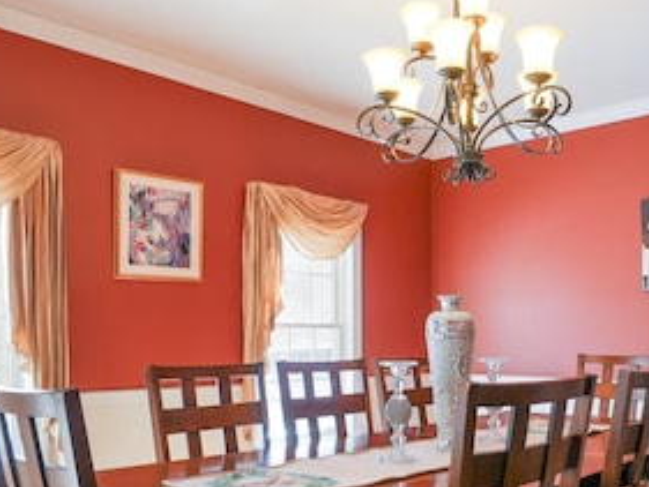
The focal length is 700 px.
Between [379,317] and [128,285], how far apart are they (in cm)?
203

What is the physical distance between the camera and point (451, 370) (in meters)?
2.29

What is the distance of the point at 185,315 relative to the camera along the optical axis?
162 inches

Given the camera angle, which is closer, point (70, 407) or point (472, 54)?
point (70, 407)

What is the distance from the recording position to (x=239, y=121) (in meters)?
4.55

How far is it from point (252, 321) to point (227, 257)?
425mm

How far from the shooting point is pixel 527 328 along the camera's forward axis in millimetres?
5011

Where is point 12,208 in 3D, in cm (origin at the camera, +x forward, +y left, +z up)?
(347, 146, 14)

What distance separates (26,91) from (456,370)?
262cm

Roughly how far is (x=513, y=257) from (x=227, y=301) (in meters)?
2.20

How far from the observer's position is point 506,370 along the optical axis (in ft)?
16.9

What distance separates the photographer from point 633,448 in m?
1.75

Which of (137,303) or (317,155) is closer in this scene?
(137,303)

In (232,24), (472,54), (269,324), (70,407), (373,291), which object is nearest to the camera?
(70,407)

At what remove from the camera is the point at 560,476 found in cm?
152

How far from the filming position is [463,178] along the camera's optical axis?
2.54 m

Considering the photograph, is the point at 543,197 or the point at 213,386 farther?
the point at 543,197

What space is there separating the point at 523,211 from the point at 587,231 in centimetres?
55

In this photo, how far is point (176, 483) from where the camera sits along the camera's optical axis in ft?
5.98

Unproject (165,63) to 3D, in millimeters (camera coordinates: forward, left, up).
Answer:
(4188, 882, 988)

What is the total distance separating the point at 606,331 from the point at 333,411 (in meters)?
2.67

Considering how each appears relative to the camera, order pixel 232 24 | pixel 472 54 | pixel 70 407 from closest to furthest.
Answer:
1. pixel 70 407
2. pixel 472 54
3. pixel 232 24

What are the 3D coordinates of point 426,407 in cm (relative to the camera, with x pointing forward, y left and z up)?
(309, -47, -76)
